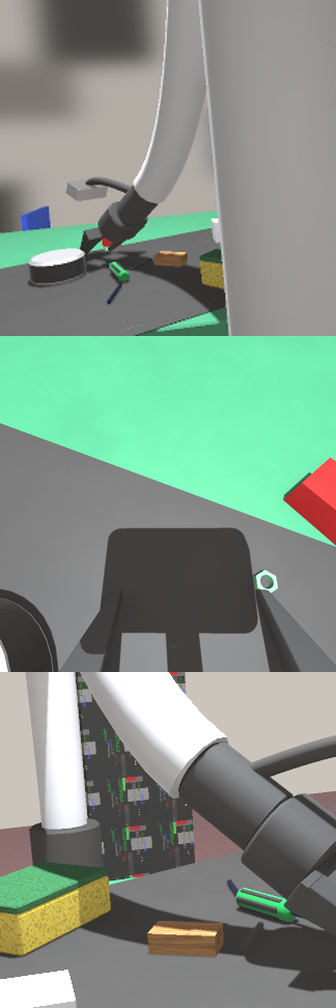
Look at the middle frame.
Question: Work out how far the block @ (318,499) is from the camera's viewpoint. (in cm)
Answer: ~10.8 cm.

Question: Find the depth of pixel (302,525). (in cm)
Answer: ~12.2 cm.

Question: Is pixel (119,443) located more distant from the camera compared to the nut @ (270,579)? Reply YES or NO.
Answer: YES.

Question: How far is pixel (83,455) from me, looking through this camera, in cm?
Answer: ~14.3 cm.

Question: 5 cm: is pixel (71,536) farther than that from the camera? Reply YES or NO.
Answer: YES.

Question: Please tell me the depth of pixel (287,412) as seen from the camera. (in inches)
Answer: ~6.1 in.

